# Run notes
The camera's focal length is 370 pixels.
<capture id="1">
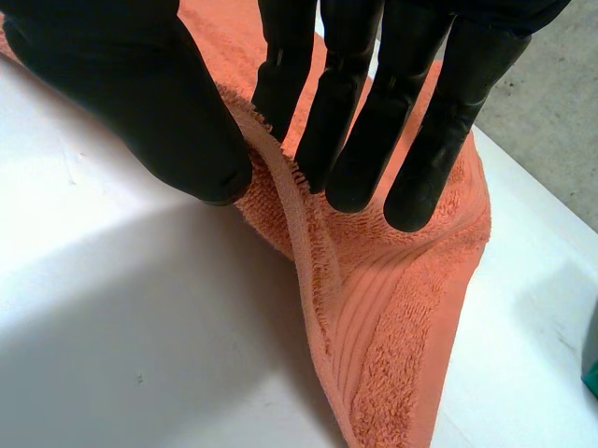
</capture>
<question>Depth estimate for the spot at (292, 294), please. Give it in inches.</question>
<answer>Approx. 7.0 inches.</answer>
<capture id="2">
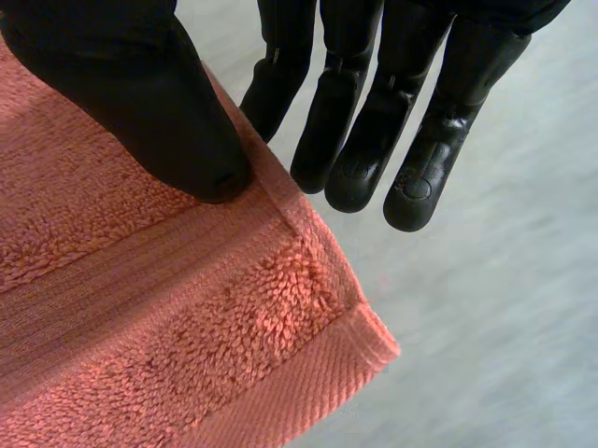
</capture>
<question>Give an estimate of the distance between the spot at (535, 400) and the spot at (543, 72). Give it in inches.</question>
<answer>Approx. 18.2 inches.</answer>
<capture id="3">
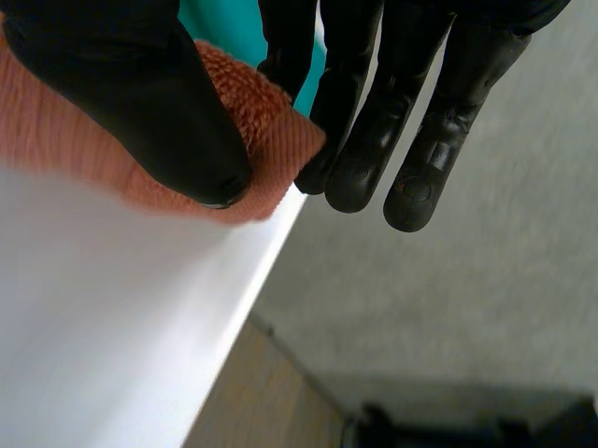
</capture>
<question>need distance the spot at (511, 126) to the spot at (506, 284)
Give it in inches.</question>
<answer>Approx. 16.1 inches.</answer>
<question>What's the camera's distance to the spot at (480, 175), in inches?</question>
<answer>Approx. 28.5 inches.</answer>
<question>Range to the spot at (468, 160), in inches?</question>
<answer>Approx. 28.0 inches.</answer>
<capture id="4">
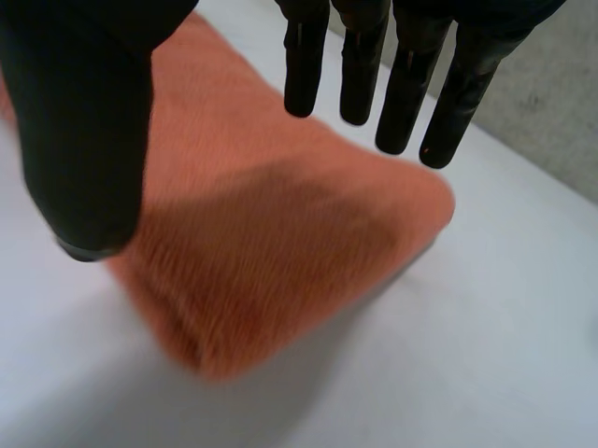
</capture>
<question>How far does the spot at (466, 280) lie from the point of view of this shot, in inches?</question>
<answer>Approx. 9.9 inches.</answer>
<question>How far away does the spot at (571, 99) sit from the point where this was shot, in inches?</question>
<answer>Approx. 21.4 inches.</answer>
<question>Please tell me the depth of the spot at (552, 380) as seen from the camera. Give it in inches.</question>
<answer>Approx. 8.3 inches.</answer>
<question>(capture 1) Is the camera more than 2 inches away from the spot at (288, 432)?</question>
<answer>Yes.</answer>
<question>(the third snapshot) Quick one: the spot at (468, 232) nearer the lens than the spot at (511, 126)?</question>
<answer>No.</answer>
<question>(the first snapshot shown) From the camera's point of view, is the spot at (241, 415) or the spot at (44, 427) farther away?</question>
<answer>The spot at (241, 415).</answer>
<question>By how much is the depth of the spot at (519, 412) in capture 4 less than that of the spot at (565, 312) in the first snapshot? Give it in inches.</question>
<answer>5.1 inches.</answer>
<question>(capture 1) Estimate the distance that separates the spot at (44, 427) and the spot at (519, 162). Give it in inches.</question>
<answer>Approx. 26.7 inches.</answer>
